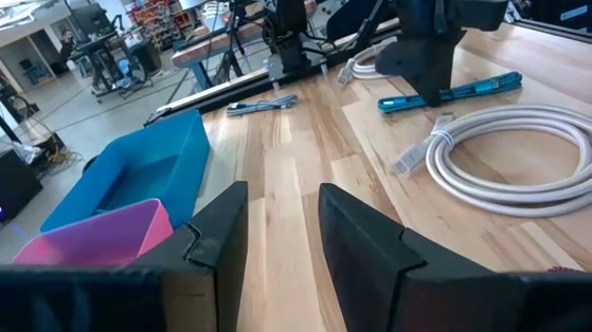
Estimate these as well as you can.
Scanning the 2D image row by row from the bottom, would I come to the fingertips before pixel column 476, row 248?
No.

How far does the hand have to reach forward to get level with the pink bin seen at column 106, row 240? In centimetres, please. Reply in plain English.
Only counting the approach direction, the pink bin seen at column 106, row 240 is forward of the fingertip plane by 24.7 centimetres.

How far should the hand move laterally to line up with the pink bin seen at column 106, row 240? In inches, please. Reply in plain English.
Centering the tool tip on the pink bin seen at column 106, row 240 calls for a sideways translation of 7.4 inches left.

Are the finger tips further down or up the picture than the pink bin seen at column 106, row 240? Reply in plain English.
In the picture, the finger tips appear further up.

